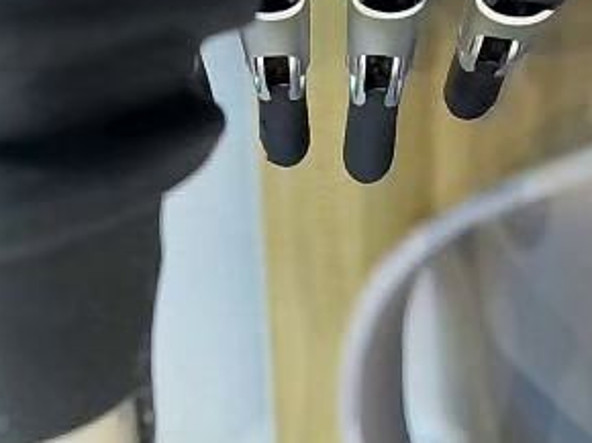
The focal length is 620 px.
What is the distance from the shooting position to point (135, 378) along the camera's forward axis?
0.209 feet

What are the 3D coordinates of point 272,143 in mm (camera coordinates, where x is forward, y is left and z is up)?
(168, 6, 21)

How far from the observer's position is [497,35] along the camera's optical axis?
125mm

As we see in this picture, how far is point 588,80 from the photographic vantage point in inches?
7.06

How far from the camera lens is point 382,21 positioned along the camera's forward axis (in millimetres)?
126

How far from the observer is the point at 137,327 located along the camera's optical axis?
6.2 centimetres

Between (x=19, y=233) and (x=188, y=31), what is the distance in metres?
0.02

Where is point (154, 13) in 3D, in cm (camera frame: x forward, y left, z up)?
(4.9, 1.1, 1.6)

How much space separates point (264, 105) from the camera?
154 millimetres

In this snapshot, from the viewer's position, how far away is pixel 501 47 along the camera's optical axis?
130 millimetres

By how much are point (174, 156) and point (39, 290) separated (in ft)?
0.05

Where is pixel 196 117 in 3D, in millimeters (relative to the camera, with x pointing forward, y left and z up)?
(58, 9, 10)

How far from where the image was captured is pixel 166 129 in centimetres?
5.5

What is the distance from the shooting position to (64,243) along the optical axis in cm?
5.1
